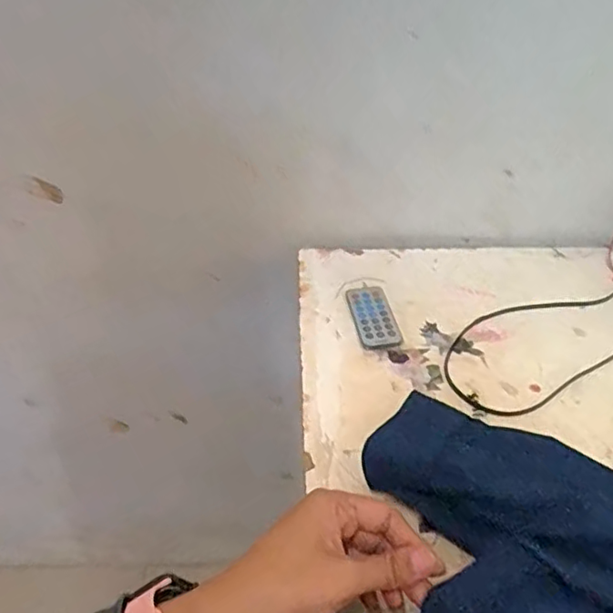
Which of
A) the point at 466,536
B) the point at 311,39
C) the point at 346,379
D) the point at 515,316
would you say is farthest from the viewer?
the point at 515,316

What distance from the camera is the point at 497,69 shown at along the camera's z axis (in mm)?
583

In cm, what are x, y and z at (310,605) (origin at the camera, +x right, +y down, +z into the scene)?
(0.2, 16.5, 33.2)

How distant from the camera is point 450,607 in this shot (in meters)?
0.356

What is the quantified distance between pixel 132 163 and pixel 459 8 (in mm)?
350

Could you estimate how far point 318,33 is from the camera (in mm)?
491

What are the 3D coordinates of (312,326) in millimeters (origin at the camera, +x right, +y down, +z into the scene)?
(6, 20, 599)

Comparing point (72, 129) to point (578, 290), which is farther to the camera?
point (578, 290)

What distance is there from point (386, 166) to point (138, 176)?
0.270 meters

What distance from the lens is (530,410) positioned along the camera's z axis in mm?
522

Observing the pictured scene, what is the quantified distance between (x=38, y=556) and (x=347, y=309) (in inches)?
38.89

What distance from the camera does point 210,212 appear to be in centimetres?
76.1

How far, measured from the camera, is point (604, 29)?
1.868 ft

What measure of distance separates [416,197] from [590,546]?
39.3cm

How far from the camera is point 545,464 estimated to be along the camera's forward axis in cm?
43.3

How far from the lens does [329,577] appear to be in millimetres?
335

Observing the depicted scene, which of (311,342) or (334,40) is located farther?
(311,342)

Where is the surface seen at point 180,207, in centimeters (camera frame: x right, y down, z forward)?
(-15.5, -12.2, 73.5)

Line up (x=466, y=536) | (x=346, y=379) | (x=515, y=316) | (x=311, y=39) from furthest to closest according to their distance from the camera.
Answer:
1. (x=515, y=316)
2. (x=346, y=379)
3. (x=311, y=39)
4. (x=466, y=536)

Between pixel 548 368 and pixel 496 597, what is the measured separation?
0.807ft

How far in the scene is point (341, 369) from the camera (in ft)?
1.835

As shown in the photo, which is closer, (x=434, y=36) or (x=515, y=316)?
(x=434, y=36)

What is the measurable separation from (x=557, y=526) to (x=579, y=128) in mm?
411
